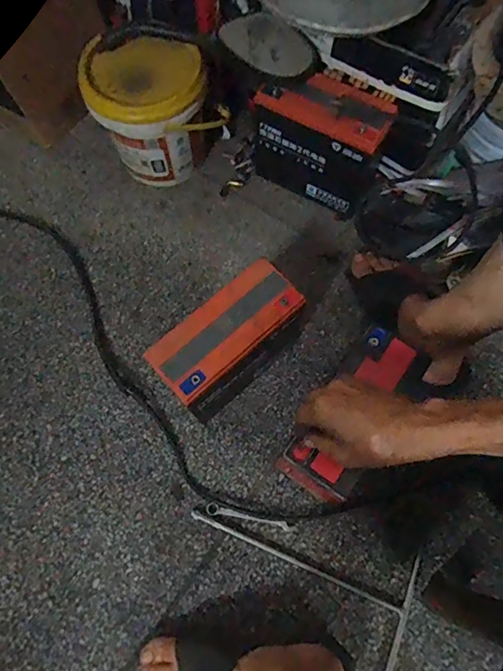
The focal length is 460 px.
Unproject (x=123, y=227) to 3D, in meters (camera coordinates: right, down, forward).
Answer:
(-0.213, -0.180, 0.759)

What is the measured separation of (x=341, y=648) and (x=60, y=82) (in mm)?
949

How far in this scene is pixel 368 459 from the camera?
1.252ft

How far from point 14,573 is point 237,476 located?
0.307 metres

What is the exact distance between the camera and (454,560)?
0.597 m

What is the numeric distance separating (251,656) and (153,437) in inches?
11.23

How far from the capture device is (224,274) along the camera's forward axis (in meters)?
0.726

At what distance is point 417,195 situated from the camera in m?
0.733

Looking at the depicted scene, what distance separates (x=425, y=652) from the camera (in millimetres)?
561

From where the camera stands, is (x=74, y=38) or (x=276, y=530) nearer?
(x=276, y=530)

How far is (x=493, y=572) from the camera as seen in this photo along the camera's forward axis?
1.929ft

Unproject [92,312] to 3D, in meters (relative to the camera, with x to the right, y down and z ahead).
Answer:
(-0.245, -0.036, 0.703)

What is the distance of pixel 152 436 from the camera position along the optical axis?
639mm

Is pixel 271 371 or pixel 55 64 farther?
pixel 55 64

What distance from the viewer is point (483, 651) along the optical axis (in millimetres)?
559

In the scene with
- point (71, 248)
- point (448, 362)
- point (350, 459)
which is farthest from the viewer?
point (71, 248)

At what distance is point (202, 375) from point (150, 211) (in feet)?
1.266

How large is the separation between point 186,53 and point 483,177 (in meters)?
0.472

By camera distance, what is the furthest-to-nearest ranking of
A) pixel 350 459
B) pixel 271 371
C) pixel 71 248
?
pixel 71 248 → pixel 271 371 → pixel 350 459

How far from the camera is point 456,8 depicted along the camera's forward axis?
0.644m

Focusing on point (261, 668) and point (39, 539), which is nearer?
point (261, 668)

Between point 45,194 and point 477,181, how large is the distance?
702 mm

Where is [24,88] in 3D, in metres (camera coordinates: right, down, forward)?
(-0.373, -0.406, 0.753)
